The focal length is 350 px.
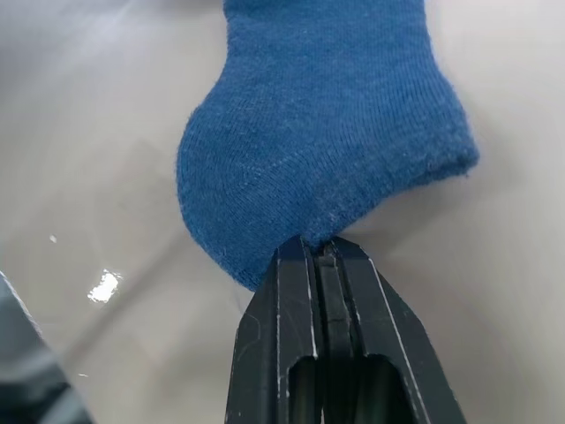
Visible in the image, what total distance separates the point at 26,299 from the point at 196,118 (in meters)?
0.088

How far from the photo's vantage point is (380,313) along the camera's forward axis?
63 millimetres

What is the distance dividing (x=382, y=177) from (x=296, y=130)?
0.105 ft

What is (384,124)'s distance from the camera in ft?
0.300

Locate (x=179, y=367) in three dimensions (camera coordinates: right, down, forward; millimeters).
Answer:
(-28, 44, 98)

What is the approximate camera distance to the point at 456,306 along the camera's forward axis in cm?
8.3

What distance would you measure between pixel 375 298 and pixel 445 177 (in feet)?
0.130

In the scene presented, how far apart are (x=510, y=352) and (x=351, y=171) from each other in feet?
0.182

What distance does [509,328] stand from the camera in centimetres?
8.0

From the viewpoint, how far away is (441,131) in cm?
8.4

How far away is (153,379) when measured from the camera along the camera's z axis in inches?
3.87

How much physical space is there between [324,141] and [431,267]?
0.144ft

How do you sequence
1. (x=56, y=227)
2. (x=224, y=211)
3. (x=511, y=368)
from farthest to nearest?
(x=56, y=227) > (x=224, y=211) > (x=511, y=368)

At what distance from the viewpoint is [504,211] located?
0.291 ft

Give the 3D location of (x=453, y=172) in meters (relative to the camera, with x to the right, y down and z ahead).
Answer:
(0.044, -0.010, 0.086)

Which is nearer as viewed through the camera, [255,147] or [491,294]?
[491,294]

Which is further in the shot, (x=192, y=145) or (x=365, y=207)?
(x=192, y=145)

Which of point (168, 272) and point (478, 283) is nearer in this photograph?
point (478, 283)

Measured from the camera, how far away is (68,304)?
0.116m

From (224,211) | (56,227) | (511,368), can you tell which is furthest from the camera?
(56,227)

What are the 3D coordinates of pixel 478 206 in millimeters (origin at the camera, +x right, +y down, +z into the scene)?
(52, -2, 89)

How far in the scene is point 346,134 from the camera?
9.6cm
